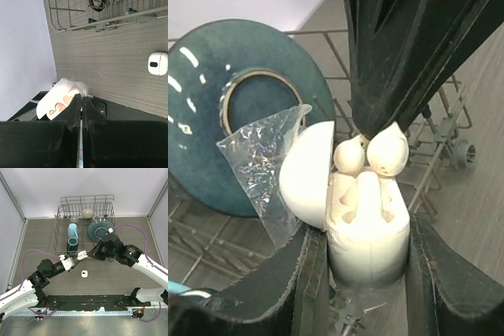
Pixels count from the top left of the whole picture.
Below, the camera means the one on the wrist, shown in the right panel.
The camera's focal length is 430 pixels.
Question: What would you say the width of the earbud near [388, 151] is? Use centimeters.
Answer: 1.6 centimeters

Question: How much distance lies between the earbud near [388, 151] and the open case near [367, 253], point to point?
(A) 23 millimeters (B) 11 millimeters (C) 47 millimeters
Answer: (C)

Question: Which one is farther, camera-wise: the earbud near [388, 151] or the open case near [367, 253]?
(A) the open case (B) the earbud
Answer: (B)

